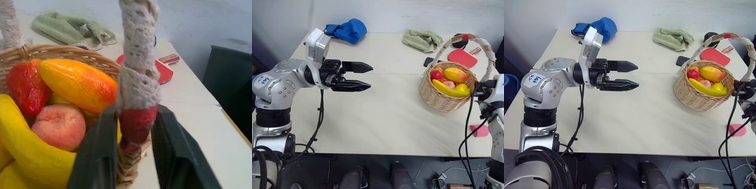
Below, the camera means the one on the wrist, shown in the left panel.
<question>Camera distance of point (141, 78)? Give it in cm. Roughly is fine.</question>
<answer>In this image, the depth of point (141, 78) is roughly 6 cm.</answer>
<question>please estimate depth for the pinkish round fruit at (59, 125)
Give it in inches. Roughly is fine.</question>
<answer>The camera sees the pinkish round fruit at (59, 125) at a depth of 6 in.</answer>
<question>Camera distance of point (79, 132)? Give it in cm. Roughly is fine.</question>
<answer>The distance from the camera to point (79, 132) is 16 cm.</answer>
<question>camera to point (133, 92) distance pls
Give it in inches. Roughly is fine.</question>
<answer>Point (133, 92) sits 3 in from the camera.</answer>
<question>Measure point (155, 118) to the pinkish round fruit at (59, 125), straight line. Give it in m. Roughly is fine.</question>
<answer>The 3D distance between point (155, 118) and the pinkish round fruit at (59, 125) comes to 0.12 m.</answer>
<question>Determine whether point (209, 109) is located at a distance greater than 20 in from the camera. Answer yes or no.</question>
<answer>no</answer>
